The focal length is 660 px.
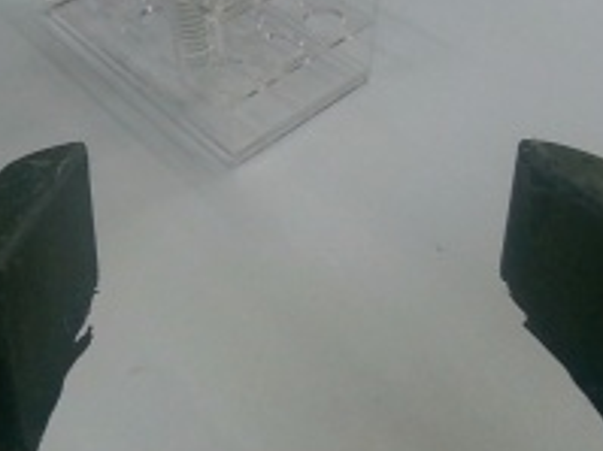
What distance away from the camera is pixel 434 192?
25.7 centimetres

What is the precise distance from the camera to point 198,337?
0.22m

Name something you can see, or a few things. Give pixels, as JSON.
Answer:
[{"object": "clear rack", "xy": [249, 25]}]

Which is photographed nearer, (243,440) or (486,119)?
(243,440)

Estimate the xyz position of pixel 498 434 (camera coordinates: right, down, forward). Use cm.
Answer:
(5.7, 6.1, 20.0)

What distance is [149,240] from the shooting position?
0.789ft

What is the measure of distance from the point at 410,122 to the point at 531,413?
0.13 m

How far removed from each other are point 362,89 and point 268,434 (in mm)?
160

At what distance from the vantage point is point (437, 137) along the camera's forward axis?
27.6 centimetres

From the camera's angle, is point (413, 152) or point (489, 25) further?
point (489, 25)

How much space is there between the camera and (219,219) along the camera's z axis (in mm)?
247

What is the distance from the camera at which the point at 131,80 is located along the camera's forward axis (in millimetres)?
296

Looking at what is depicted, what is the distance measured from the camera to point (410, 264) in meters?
0.24

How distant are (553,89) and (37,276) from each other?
267 mm

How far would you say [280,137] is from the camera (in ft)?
0.90

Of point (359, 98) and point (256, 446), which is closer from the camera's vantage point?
point (256, 446)

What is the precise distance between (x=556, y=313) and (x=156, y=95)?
23.1 cm

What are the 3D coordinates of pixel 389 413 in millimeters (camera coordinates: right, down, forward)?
(26, 56, 203)
